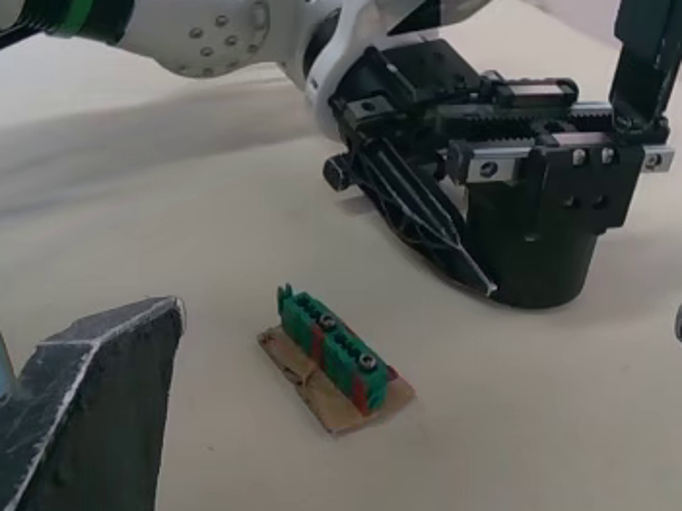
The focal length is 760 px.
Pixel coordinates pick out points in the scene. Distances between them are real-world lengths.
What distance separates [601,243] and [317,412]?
14.6 cm

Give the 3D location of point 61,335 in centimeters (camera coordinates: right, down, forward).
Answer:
(-2.9, 0.8, 8.1)

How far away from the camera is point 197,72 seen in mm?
342

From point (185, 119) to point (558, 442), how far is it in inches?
9.63

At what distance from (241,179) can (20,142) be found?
0.349 feet

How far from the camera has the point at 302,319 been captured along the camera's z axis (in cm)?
24.6

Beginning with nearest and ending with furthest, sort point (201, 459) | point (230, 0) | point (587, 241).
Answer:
point (201, 459) < point (587, 241) < point (230, 0)

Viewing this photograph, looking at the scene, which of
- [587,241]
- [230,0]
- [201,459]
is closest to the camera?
[201,459]

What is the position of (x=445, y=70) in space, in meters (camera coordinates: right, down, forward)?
(0.040, -0.070, 0.286)

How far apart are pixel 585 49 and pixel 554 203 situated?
281 mm

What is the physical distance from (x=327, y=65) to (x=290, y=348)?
0.11 metres

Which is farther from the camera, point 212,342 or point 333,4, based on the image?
point 333,4

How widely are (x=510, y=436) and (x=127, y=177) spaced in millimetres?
200

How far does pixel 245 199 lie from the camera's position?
32.3cm

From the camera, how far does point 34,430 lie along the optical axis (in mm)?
66

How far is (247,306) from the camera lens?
0.27 metres

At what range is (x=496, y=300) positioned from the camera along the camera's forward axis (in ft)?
0.89

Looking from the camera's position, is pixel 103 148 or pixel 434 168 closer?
pixel 434 168

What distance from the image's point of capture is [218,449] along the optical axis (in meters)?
0.22

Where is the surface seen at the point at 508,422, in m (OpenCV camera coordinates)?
(0.051, 0.050, 0.227)

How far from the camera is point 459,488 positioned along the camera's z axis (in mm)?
208

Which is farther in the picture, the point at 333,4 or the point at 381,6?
the point at 333,4

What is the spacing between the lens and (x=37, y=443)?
65mm
